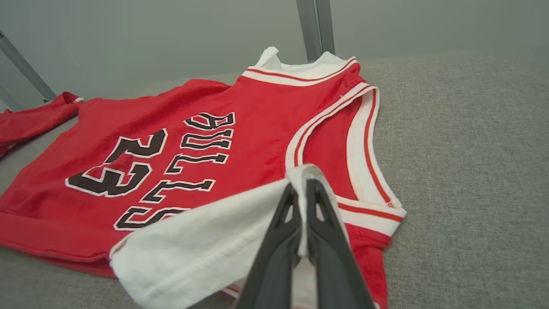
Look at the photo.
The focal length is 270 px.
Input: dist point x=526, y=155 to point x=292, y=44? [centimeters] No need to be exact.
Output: 53cm
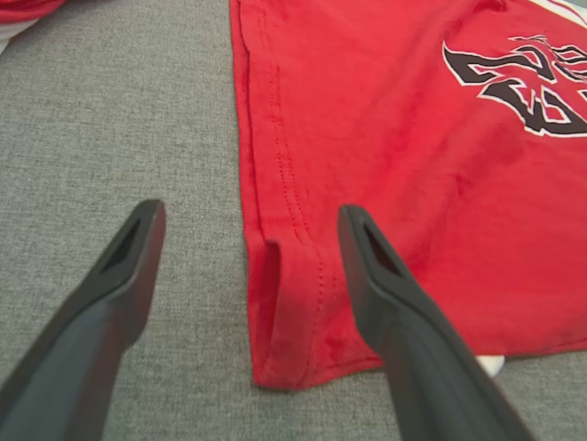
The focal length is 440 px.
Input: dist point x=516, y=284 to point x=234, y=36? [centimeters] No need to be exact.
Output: 18cm
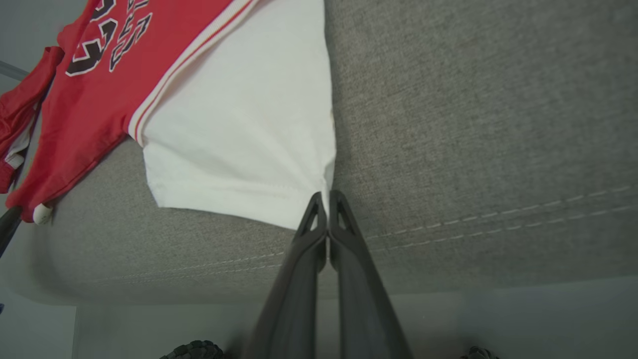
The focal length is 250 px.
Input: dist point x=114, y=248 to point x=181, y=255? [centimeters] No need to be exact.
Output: 8cm
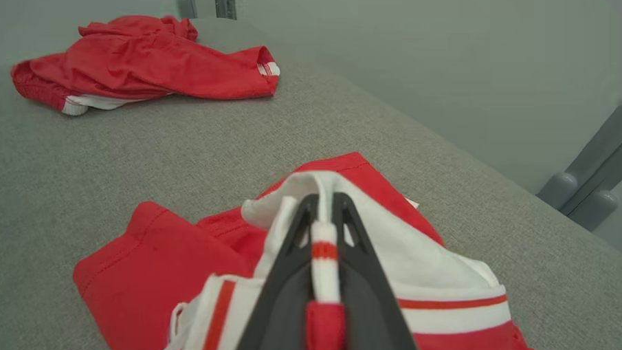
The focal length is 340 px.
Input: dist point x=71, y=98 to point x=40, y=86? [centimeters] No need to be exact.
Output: 4cm
